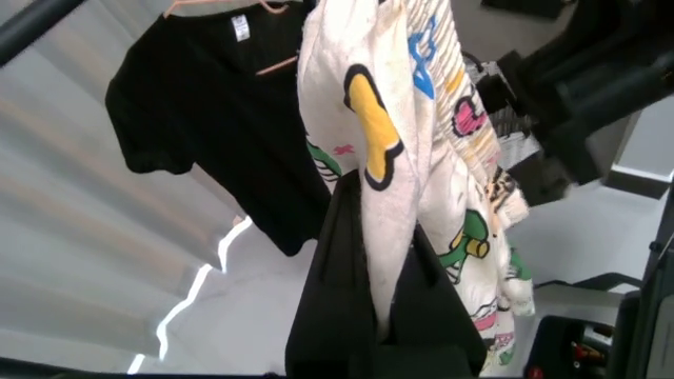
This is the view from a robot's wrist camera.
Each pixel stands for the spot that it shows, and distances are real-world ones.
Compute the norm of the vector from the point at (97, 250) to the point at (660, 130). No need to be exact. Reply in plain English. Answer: The estimated distance from the point at (660, 130) to the point at (97, 250) is 1645 mm.
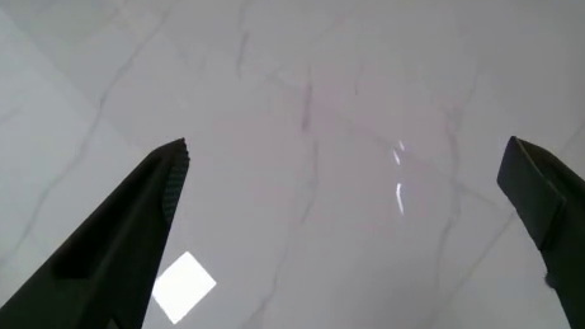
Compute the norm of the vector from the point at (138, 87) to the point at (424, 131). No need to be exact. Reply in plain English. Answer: The estimated distance from the point at (424, 131) to the point at (138, 87) is 928 mm.
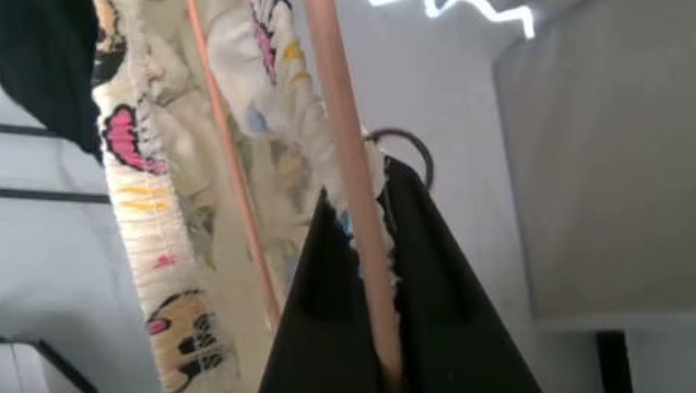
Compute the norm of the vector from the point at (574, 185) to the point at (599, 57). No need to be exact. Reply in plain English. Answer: The estimated distance from the point at (599, 57) to the point at (574, 185) is 327 mm.
